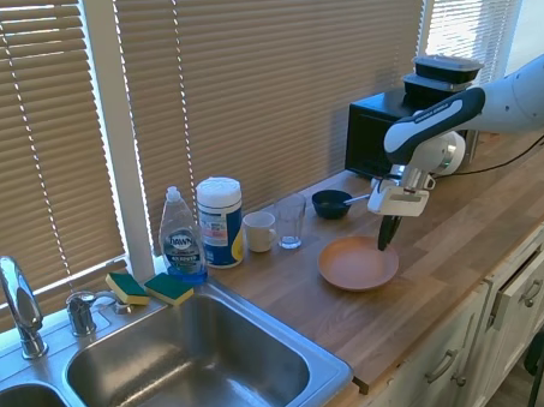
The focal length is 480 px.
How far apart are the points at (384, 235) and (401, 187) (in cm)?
13.1
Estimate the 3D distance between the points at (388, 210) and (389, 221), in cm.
4.7
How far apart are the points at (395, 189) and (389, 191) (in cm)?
2.1
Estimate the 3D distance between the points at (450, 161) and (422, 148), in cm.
8.0
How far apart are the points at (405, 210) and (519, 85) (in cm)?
44.2
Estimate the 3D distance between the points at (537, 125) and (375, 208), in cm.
38.1
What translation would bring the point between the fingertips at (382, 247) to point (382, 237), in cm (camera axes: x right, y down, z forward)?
-0.4, -2.7, -1.7
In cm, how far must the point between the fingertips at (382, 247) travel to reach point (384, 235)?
3.9
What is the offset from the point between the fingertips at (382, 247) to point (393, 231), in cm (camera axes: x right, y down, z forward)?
2.2, -4.2, -1.9
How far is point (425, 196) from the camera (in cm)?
121.4
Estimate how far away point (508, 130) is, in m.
0.850
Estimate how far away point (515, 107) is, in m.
0.807
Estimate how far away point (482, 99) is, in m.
0.845
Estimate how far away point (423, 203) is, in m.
1.224
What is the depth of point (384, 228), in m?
1.196
